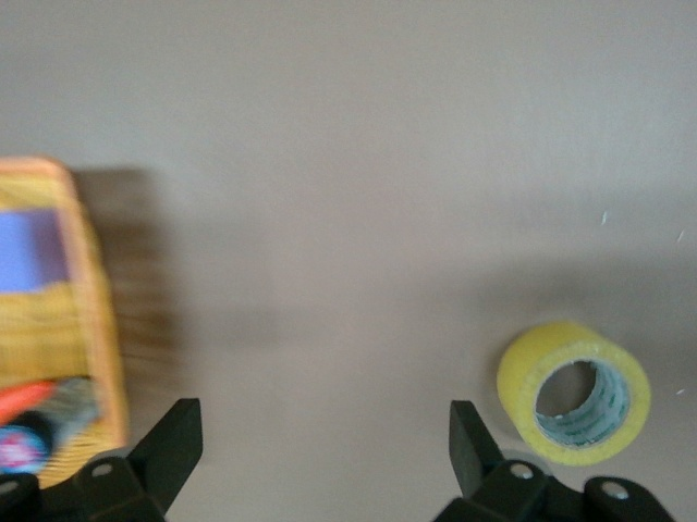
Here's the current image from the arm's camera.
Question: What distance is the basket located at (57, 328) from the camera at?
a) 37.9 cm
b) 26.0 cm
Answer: a

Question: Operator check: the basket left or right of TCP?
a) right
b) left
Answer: b

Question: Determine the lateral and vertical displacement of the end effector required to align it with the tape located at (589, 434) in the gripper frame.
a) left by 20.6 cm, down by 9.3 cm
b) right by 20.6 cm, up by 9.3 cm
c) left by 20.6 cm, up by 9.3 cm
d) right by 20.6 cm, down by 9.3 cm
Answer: d

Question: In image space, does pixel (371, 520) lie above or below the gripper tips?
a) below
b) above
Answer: a

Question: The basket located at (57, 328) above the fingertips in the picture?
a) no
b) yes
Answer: b

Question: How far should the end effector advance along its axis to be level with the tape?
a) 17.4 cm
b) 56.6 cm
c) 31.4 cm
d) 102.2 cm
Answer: a

